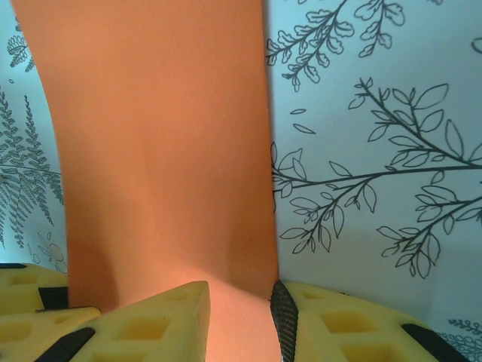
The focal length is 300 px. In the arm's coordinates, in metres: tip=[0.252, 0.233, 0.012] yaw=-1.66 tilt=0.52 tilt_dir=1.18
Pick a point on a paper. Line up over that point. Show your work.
Paper: at (158, 151)
Where the gripper would land: (251, 287)
Error right in the picture ~ -0.033 m
Error up in the picture ~ 0.042 m
Picture right, in the arm's axes = (cos(yaw), sin(yaw)) = (cos(-1.66), sin(-1.66)) = (-0.089, -0.996)
Picture up, in the arm's axes = (-sin(yaw), cos(yaw)) = (0.996, -0.089)
Move = error right * picture right + error up * picture up = -0.033 * (-0.089, -0.996) + 0.042 * (0.996, -0.089) = (0.045, 0.029) m
Goal = tip + move = (0.252, 0.233) + (0.045, 0.029) = (0.297, 0.262) m
Distance to move = sqrt(0.045**2 + 0.029**2) = 0.054 m
Lined up already (within 0.02 m)? 0.054 >= 0.02, so no
